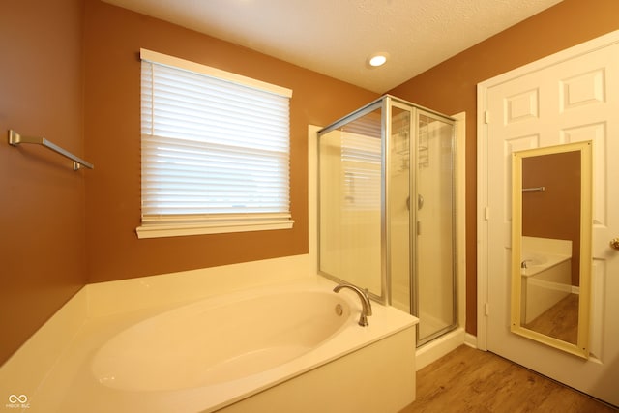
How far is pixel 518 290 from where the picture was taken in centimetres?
149

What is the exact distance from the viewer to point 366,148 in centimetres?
172

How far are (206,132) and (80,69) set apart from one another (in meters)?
0.68

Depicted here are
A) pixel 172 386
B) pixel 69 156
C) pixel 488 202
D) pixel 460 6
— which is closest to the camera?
pixel 69 156

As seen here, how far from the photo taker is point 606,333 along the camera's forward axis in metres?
1.18

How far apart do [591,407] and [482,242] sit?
0.98m

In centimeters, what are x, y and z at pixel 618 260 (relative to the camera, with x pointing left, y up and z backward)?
(-167, -29, -115)

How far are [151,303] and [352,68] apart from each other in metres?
2.45

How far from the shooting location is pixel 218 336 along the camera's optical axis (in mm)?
1383

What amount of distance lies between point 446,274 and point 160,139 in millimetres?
2410

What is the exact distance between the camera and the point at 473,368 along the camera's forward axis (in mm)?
1489

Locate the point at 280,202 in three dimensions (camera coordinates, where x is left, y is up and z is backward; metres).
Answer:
(0.24, 0.03, -1.82)

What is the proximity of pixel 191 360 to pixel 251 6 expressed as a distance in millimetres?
2184

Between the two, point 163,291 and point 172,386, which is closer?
point 172,386

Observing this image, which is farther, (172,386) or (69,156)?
(172,386)

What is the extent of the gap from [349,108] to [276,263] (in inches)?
67.5

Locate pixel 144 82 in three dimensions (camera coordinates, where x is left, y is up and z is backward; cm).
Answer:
(105, 79, -136)

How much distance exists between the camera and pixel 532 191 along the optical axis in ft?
4.73

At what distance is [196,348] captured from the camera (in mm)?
1302

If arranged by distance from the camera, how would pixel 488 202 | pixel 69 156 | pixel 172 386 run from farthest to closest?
pixel 488 202 → pixel 172 386 → pixel 69 156

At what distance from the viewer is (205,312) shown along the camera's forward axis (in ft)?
4.46

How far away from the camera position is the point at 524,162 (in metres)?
1.47

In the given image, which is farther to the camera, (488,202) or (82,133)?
(488,202)
